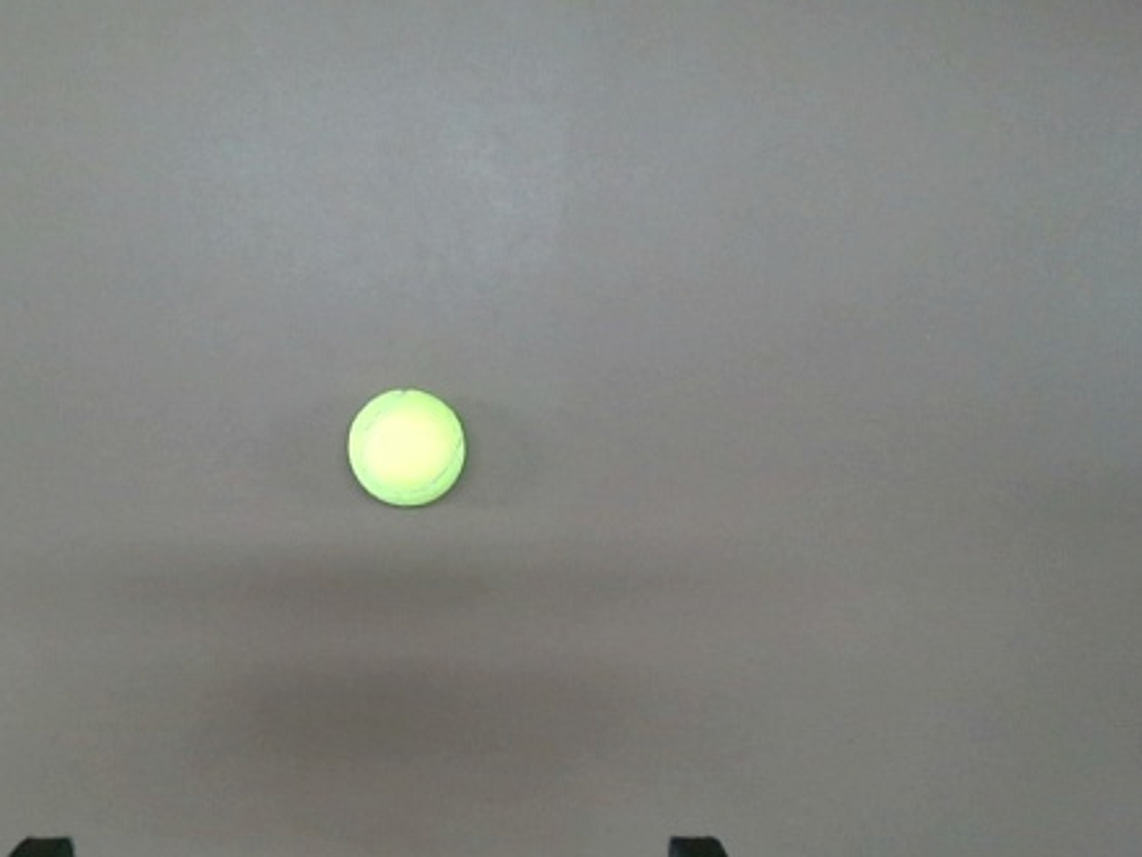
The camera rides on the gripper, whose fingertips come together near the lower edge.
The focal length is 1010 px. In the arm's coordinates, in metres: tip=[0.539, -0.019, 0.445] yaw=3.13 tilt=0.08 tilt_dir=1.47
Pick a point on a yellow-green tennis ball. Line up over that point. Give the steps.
Yellow-green tennis ball: pixel (405, 436)
Going straight down, the gripper lands at: (424, 465)
Error right in the picture ≈ -0.010 m
Error up in the picture ≈ 0.017 m
Picture right, in the arm's axes = (cos(yaw), sin(yaw)) = (cos(3.13), sin(3.13)) = (-1.000, 0.012)
Picture up, in the arm's axes = (-sin(yaw), cos(yaw)) = (-0.012, -1.000)
Move = error right × picture right + error up × picture up = -0.010 × (-1.000, 0.012) + 0.017 × (-0.012, -1.000) = (0.010, -0.017) m
Goal = tip + move = (0.539, -0.019) + (0.010, -0.017) = (0.549, -0.036) m
Distance to move = √(0.010² + (-0.017)²) = 0.01972 m
Lined up before the move (within 0.02 m)? 0.01972 < 0.02, so yes
